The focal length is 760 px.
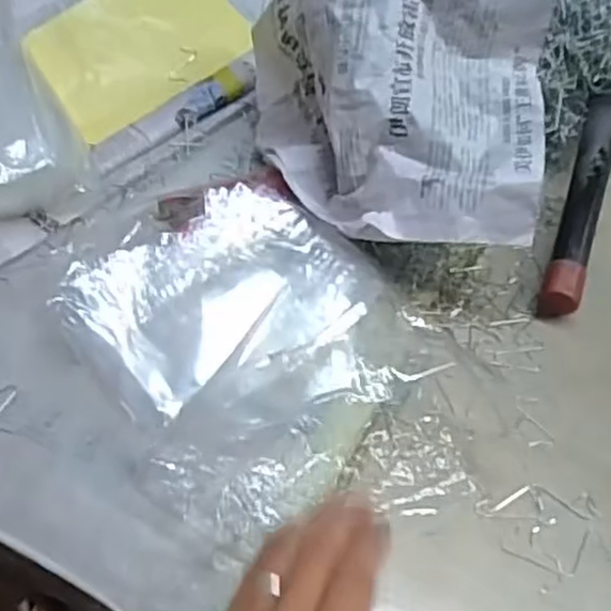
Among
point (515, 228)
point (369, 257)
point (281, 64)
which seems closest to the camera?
point (515, 228)

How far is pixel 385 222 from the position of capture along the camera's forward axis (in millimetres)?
487

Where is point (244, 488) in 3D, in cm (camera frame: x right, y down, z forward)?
(-3.4, 10.3, 42.1)

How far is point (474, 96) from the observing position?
51.1cm

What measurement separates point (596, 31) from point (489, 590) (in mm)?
407

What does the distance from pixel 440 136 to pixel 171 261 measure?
19.3cm

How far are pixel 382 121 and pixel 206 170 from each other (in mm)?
170

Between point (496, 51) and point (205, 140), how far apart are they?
241 millimetres

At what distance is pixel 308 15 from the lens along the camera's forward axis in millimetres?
538

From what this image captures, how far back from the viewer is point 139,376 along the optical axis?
1.497ft

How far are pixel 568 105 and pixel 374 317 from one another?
0.24 m

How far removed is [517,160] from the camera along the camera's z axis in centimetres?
47.7

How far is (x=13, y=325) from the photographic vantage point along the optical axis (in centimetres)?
48.5

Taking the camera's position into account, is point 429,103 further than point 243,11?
No

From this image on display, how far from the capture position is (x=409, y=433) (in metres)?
0.45

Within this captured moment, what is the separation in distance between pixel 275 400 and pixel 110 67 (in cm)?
35.2

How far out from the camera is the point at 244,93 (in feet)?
2.17

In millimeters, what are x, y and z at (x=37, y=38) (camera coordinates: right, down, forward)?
(-222, -220, 643)

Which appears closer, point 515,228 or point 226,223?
point 515,228

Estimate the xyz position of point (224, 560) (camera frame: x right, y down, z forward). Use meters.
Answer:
(-0.043, 0.135, 0.396)

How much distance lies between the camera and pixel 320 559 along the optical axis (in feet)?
1.10

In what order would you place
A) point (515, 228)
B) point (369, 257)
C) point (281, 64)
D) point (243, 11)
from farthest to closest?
point (243, 11), point (281, 64), point (369, 257), point (515, 228)

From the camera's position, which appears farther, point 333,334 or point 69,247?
point 69,247
